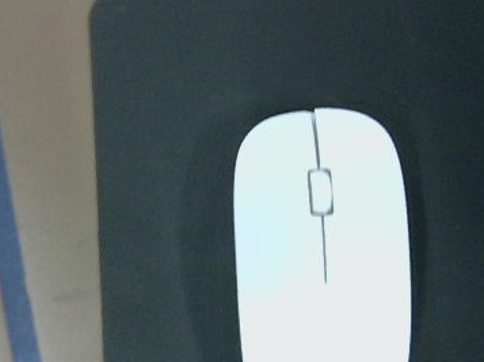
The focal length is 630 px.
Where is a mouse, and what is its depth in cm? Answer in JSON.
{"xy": [321, 250], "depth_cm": 21.7}
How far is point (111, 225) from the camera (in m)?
0.229
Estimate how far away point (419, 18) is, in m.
0.224
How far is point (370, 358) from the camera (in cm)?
22.1
